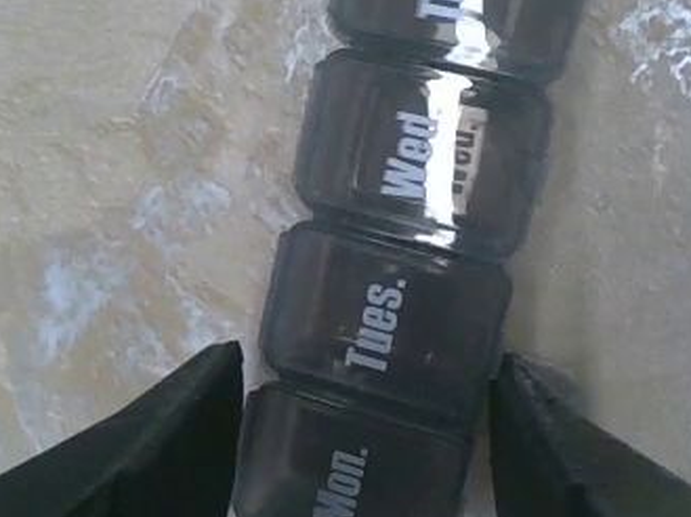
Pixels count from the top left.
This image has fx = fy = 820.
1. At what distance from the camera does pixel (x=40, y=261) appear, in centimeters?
About 17.6 centimeters
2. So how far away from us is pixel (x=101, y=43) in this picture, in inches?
About 6.6 inches
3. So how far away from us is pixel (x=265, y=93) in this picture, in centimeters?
About 15.8 centimeters
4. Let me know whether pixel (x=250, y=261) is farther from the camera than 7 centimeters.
Yes
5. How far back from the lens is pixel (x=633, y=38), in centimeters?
About 13.9 centimeters
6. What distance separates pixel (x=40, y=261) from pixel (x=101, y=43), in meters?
About 0.047 meters
